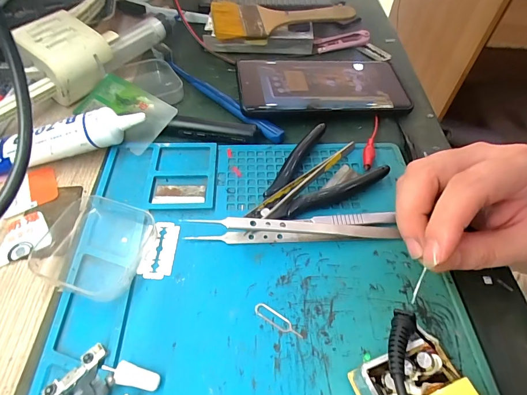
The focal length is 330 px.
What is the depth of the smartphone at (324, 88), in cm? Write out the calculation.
Edges: (238, 89), (404, 89)
Real span parallel to the image plane ≈ 16.1 cm
Span in pixels = 404 − 238 = 166 px
Depth = focal length × real span / span in pixels = 330 × 16.1 / 166 = 32.0 cm
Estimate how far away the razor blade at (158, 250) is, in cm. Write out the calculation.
Edges: (172, 222), (151, 279)
Real span parallel to the image plane ≈ 4.2 cm
Span in pixels = √((172 − 151)² + (279 − 222)²) = 61 px
Depth = focal length × real span / span in pixels = 330 × 4.2 / 61 = 22.7 cm
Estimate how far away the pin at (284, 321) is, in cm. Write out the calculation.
Edges: (255, 305), (302, 338)
Real span parallel to the image plane ≈ 3.4 cm
Span in pixels = √((302 − 255)² + (338 − 305)²) = 57 px
Depth = focal length × real span / span in pixels = 330 × 3.4 / 57 = 19.7 cm
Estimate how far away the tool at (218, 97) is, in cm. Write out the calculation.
Edges: (167, 62), (283, 139)
Real span parallel to the image plane ≈ 13.6 cm
Span in pixels = √((283 − 167)² + (139 − 62)²) = 139 px
Depth = focal length × real span / span in pixels = 330 × 13.6 / 139 = 32.3 cm
